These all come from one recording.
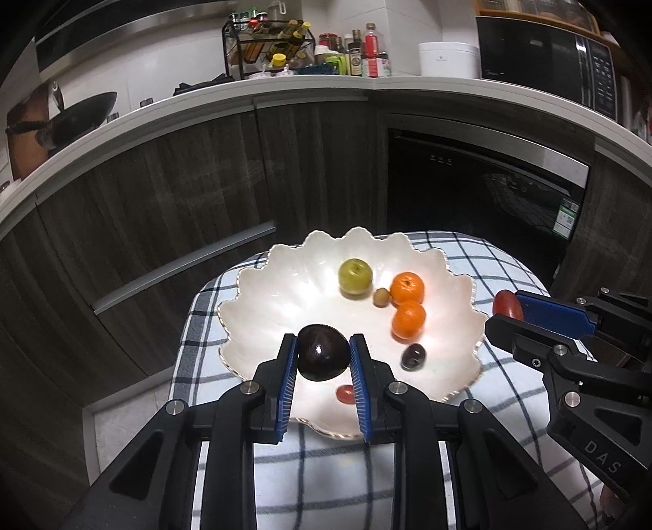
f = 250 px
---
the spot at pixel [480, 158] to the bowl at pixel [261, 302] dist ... 0.579 m
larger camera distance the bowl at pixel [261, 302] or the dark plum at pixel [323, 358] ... The bowl
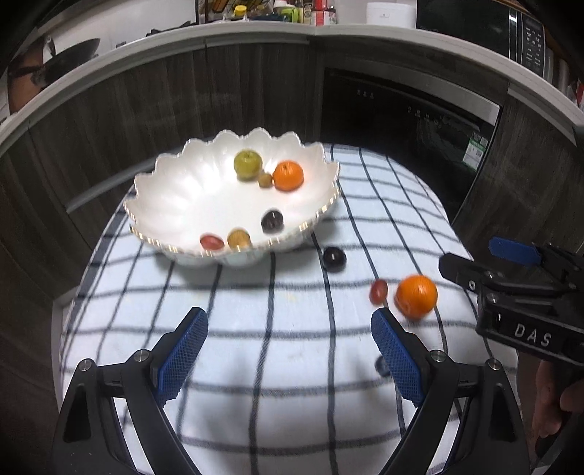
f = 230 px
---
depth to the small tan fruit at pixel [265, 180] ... 0.328 m
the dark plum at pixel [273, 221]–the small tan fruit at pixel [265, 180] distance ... 0.100 m
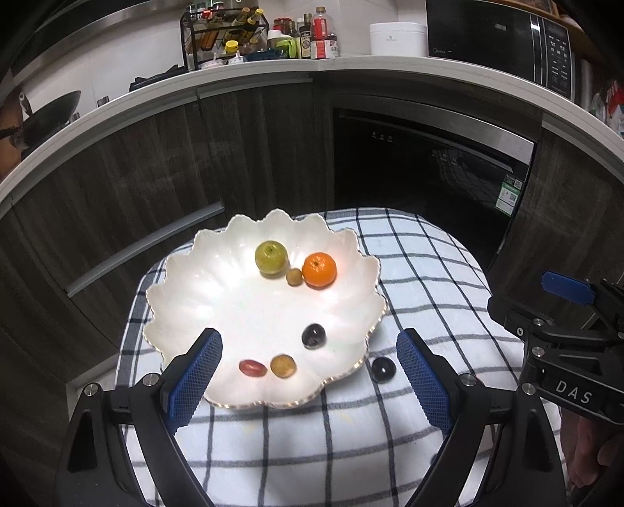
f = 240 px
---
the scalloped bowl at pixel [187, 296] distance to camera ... 0.297 m
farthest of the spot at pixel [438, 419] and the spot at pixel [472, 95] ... The spot at pixel [472, 95]
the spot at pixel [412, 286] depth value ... 0.324 m
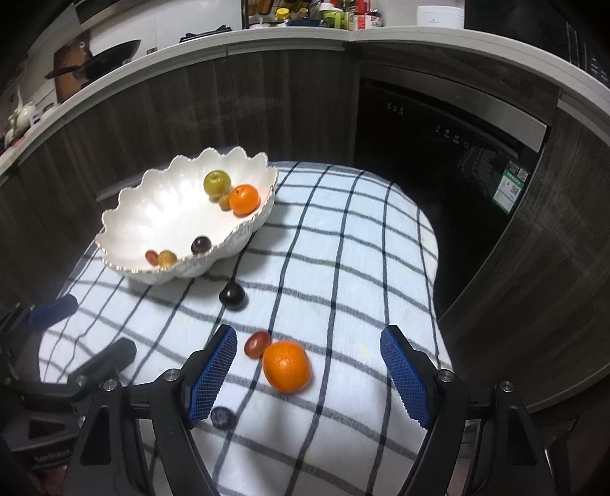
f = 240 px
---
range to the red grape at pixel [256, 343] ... 0.200 m
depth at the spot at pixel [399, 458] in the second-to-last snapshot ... 0.165 m
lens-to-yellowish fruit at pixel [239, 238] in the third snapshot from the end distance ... 0.238 m
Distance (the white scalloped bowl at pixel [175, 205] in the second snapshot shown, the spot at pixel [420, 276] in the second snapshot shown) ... 0.335 m
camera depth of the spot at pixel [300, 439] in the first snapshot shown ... 0.202 m
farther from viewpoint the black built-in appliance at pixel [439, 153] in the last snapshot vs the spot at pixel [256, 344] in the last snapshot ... The black built-in appliance at pixel [439, 153] in the last snapshot
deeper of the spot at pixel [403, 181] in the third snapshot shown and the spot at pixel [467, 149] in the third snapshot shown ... The spot at pixel [403, 181] in the third snapshot shown
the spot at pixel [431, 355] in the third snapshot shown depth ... 0.085 m
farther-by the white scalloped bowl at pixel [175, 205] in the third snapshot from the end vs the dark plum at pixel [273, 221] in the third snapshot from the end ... 0.044 m
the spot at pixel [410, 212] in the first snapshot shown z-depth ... 0.762 m
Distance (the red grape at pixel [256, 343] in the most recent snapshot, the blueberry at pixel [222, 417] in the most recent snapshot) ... 0.075 m
